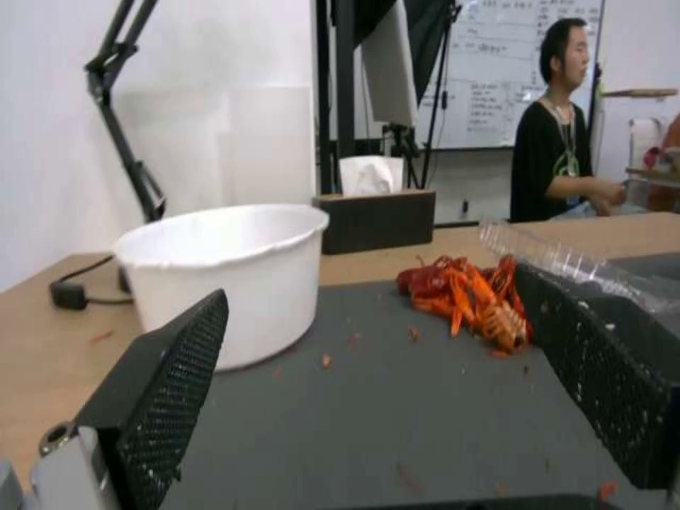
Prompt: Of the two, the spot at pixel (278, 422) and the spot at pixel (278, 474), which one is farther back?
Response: spot at pixel (278, 422)

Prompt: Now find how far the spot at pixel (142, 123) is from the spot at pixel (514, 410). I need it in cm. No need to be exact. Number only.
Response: 71

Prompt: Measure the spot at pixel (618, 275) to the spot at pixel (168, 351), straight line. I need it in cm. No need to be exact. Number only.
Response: 58

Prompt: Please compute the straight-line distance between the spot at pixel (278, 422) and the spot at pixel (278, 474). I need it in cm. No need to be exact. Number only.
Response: 4

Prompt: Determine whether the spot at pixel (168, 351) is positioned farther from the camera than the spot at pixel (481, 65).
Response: nope

